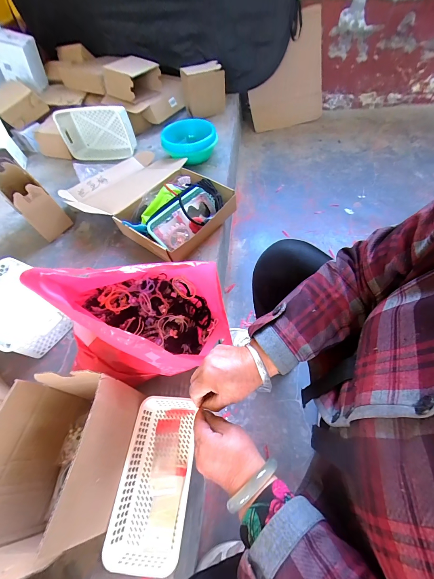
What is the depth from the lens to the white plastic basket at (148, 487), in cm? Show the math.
Opposite edges: (165, 396), (136, 577)
Physical span parallel to the image plane: about 36.2 cm
Span in the image = sqrt((165 - 136)^2 + (577 - 396)^2) = 183 px
Focal length: about 260 px
Depth = focal length * physical span / span in the image = 260 * 36.2 / 183 = 51.4 cm
